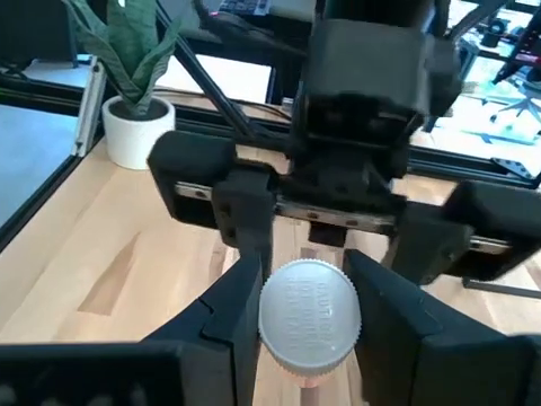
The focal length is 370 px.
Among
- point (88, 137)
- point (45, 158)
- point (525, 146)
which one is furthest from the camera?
point (525, 146)

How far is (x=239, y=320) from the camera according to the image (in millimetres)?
67

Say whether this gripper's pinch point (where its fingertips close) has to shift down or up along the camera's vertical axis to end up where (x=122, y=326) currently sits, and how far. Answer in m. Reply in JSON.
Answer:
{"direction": "down", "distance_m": 0.095}

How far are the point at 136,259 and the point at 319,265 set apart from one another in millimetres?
348

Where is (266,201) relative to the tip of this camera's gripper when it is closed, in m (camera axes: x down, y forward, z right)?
(-0.019, 0.056, -0.012)

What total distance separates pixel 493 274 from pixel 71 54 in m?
3.16

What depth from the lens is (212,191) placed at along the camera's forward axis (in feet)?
0.54

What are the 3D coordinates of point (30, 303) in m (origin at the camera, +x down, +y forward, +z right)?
(0.094, 0.338, -0.224)

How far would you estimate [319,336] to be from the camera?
85mm

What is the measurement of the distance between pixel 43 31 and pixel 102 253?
2848mm

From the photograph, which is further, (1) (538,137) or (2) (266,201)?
(1) (538,137)

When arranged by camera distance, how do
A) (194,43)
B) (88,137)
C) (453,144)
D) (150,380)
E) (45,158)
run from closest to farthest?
(150,380) → (88,137) → (453,144) → (194,43) → (45,158)

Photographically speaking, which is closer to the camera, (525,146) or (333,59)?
(333,59)

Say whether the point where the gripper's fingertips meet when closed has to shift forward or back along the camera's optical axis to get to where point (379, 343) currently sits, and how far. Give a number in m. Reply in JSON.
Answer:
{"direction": "back", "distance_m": 0.034}

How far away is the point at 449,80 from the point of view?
149 millimetres

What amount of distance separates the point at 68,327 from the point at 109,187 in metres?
0.21

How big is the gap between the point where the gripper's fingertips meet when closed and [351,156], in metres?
0.09

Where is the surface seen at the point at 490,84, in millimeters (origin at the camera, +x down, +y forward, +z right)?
(-1046, 3191, 1938)

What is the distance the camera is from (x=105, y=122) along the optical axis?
0.51 m

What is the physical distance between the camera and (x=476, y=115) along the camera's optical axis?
10.398 feet

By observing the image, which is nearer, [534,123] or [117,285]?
[117,285]

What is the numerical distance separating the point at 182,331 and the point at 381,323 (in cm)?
4.0

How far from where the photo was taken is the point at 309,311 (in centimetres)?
8.6

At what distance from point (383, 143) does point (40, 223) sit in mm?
404

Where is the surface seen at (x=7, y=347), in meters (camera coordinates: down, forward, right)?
(0.014, 0.035, -0.026)

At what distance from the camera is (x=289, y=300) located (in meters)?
0.09

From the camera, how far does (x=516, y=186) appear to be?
0.66 metres
